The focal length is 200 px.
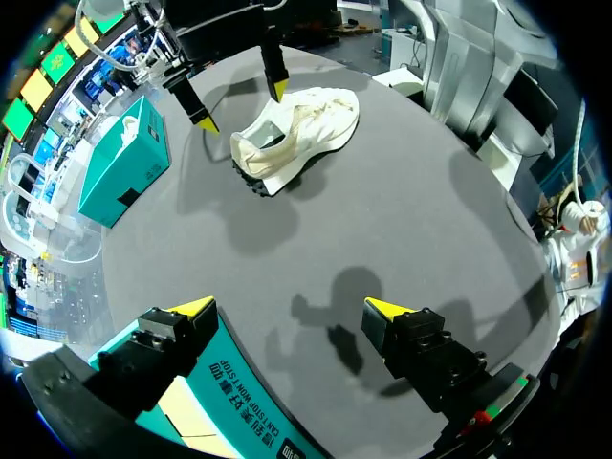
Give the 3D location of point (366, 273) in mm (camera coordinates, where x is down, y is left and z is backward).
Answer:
(64, -98, -278)

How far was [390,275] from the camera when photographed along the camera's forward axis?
270mm

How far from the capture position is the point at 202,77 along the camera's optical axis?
0.647 metres

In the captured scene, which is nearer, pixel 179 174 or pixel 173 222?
pixel 173 222

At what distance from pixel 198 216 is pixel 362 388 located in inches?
16.44

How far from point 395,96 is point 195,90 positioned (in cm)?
73.7

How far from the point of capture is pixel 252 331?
27.6 cm

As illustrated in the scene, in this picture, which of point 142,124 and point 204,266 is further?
point 142,124

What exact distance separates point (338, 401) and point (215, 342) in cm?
20.0

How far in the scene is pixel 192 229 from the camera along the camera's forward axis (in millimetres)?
358

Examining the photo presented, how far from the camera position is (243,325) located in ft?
0.922

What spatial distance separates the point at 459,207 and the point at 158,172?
2.266ft

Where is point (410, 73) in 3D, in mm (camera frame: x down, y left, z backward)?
(-867, -620, -743)

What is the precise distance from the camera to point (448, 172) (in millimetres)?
304

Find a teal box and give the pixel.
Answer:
(120, 170)

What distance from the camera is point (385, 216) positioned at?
301 millimetres

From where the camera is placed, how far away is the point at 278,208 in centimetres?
33.8

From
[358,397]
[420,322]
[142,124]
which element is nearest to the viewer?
[420,322]
